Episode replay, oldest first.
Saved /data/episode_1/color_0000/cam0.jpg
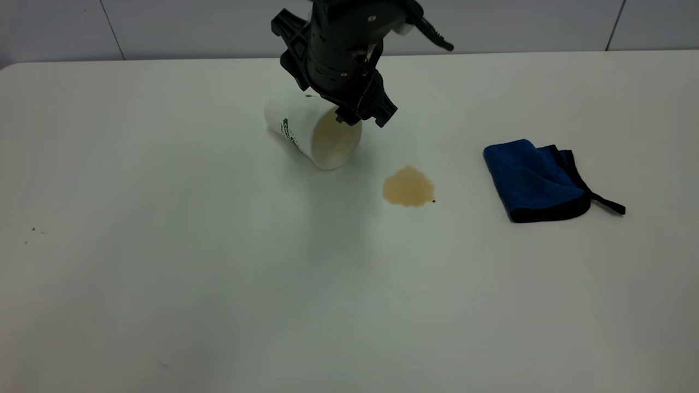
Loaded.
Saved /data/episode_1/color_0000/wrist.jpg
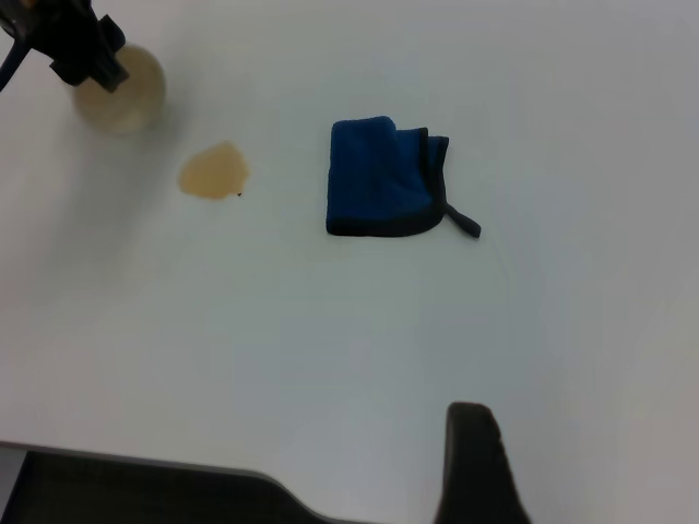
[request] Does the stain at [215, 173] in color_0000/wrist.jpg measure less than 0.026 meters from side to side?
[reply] no
